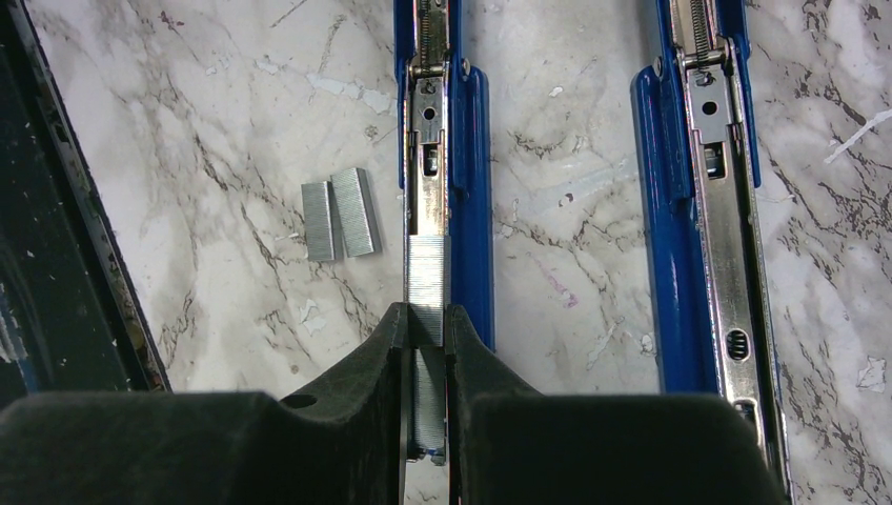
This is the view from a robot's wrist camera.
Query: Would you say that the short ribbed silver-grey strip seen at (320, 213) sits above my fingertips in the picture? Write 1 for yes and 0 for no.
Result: 1.
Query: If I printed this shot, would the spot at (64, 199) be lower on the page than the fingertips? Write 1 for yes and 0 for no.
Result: 0.
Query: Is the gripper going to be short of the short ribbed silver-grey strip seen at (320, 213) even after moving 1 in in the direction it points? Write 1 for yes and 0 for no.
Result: 1
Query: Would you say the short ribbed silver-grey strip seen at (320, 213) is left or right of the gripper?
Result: The answer is left.
